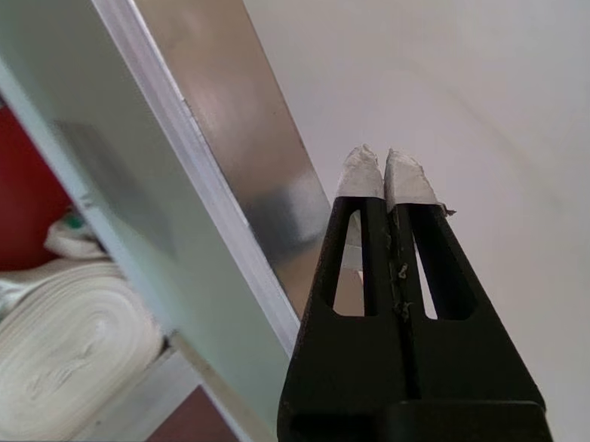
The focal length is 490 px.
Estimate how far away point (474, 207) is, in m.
0.417
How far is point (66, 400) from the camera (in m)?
0.648
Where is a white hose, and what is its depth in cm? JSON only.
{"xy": [30, 385], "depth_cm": 61.8}
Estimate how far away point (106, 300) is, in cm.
68.0
